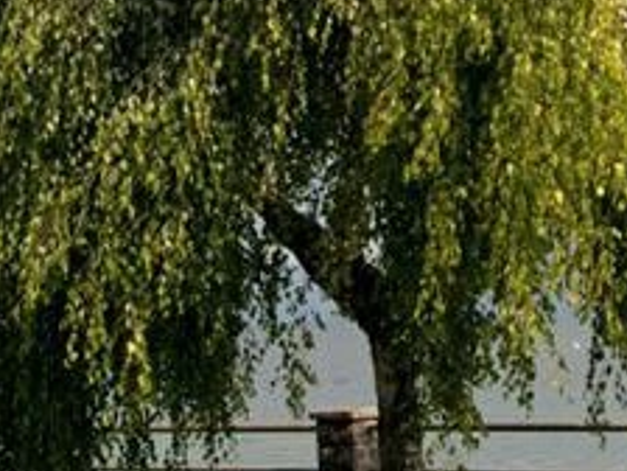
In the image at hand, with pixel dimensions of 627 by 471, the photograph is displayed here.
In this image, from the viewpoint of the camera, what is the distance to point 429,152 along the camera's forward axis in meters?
9.89

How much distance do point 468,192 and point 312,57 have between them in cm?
161

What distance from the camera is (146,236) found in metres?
10.9

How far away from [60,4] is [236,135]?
124 centimetres

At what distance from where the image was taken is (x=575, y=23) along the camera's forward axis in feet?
32.4

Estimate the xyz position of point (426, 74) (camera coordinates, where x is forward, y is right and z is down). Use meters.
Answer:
(10.14, 0.57, -0.81)

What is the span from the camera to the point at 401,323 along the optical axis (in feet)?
38.0

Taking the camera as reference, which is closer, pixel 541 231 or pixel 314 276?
pixel 541 231

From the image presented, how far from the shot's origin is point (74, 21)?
36.9ft

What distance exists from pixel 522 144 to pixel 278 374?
4.26 meters

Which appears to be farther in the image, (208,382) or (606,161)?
(208,382)

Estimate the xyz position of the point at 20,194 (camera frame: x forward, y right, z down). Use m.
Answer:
(11.29, -1.63, -0.23)

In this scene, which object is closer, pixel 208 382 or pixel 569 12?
pixel 569 12

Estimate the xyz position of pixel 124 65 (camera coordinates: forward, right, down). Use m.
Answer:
(11.46, -1.07, -0.96)

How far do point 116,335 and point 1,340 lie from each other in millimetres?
1050

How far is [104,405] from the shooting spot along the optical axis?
39.7ft

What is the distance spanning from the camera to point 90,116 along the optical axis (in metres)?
11.2

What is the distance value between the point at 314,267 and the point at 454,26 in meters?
2.65

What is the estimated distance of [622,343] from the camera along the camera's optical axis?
1073cm

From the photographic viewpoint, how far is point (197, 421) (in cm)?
1269

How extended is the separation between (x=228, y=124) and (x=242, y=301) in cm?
124
